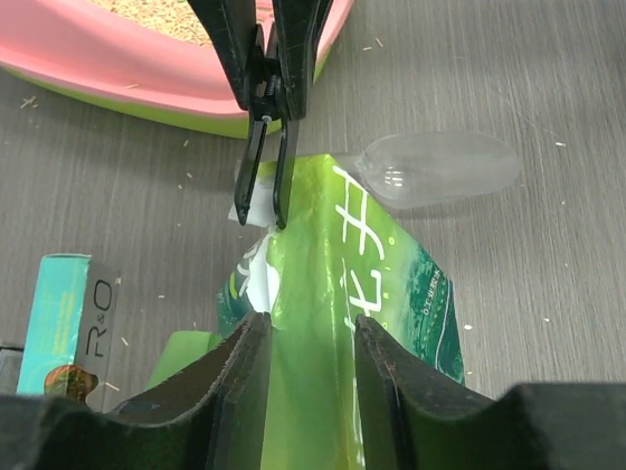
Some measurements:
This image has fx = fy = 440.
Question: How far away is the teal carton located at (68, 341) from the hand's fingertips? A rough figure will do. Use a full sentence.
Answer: The distance separating the teal carton from the fingertips is 25 centimetres.

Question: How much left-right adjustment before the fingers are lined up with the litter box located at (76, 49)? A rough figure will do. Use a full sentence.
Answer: In the left-right direction, the litter box is displaced from the claw by 17 centimetres left.

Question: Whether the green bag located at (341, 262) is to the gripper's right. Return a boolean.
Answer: True

